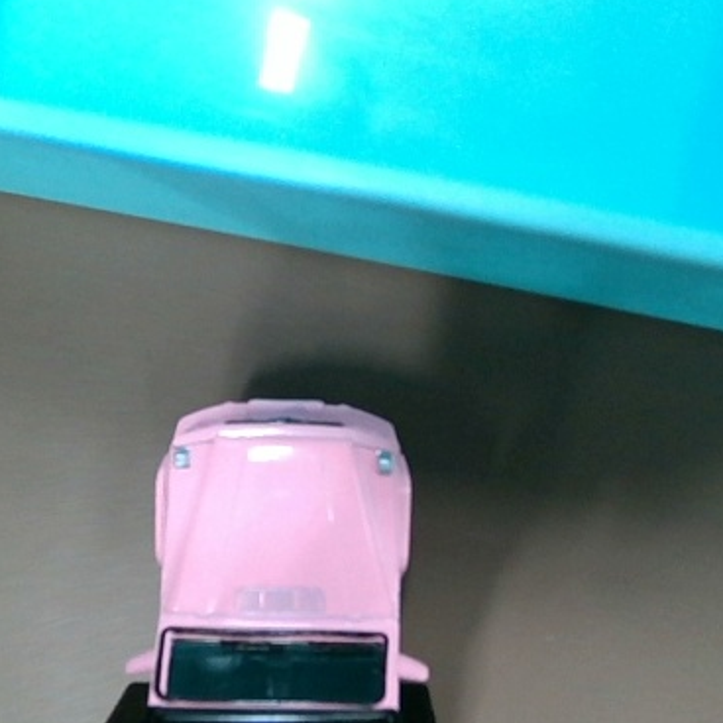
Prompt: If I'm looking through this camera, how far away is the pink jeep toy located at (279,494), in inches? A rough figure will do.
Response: The pink jeep toy located at (279,494) sits about 6 inches away.

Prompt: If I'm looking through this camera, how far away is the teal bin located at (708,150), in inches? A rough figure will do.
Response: The teal bin located at (708,150) sits about 7 inches away.

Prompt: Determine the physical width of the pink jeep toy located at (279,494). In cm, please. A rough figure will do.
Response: I'd say 5 centimeters.

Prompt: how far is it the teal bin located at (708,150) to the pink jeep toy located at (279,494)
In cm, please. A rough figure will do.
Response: Approximately 14 centimeters.

